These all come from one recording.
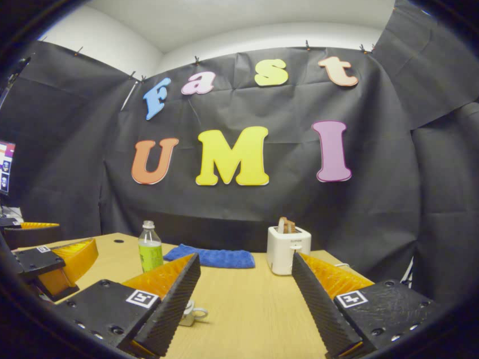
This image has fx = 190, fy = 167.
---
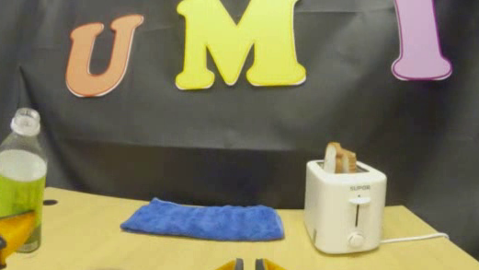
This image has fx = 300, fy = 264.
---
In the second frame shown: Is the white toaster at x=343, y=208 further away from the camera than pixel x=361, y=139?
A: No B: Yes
A
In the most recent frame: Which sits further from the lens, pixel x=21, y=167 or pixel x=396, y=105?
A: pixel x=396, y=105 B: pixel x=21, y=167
A
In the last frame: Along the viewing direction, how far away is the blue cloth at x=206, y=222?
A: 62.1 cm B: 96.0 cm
A
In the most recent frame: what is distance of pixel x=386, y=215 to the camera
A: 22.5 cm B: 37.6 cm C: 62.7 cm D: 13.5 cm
C
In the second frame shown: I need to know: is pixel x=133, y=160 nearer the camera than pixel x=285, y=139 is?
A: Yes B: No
B
